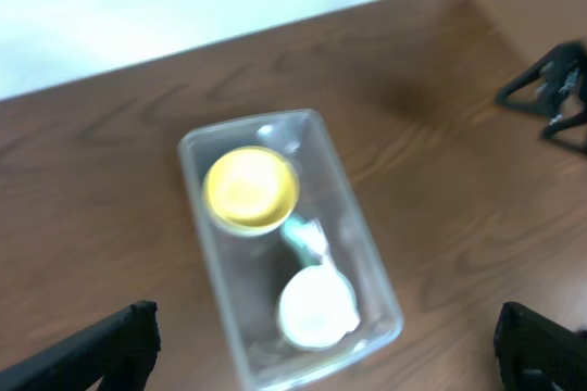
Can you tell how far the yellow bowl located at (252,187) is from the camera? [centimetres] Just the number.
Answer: 48.3
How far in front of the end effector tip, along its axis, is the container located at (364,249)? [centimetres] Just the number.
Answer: 31.8
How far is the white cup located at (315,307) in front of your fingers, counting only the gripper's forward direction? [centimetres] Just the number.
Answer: 20.8
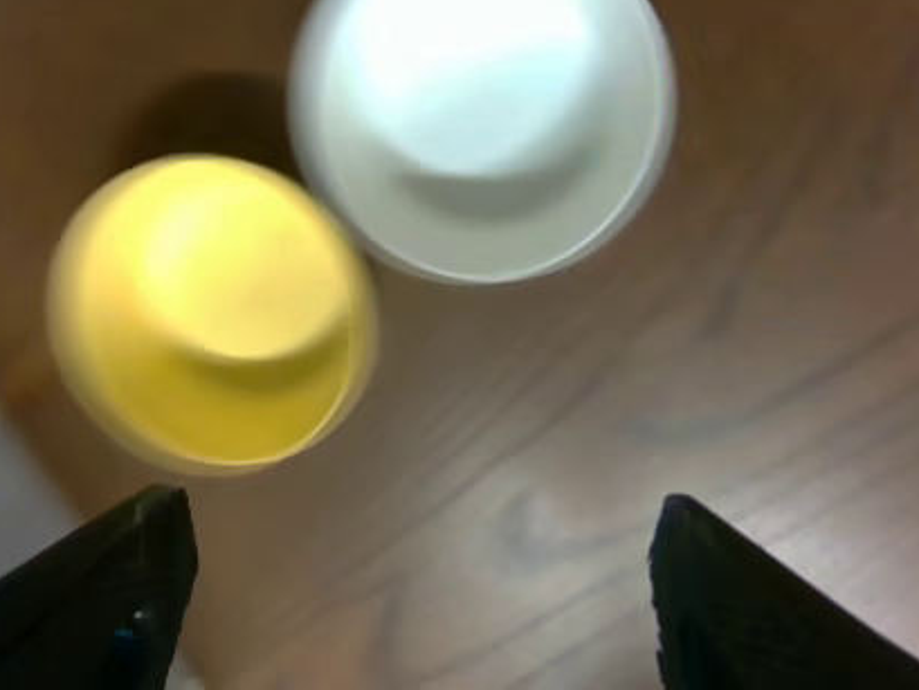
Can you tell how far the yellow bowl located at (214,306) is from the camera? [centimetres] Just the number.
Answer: 31.1
